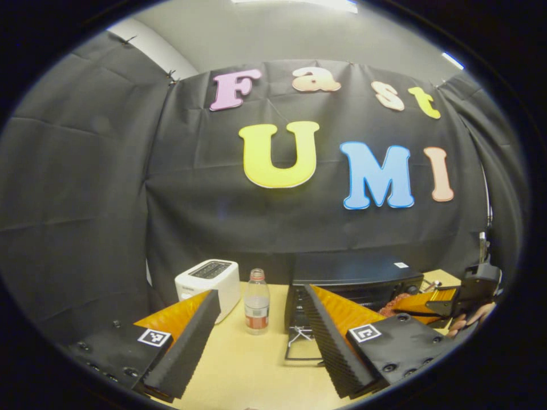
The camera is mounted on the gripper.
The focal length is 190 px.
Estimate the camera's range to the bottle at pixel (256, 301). ~37.3 cm
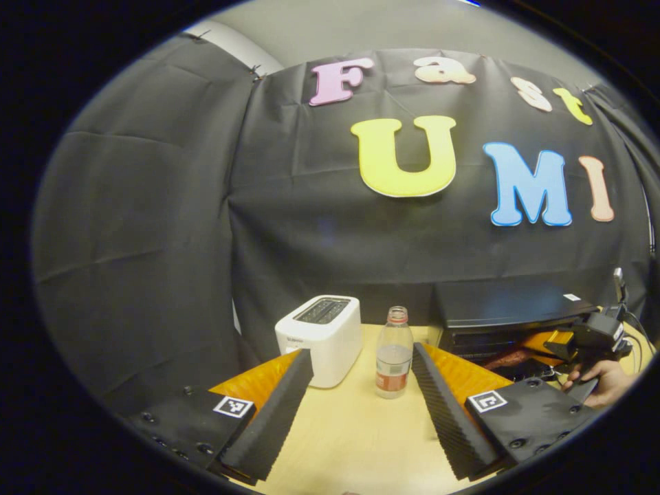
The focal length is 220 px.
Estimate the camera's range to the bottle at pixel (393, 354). ~31.7 cm
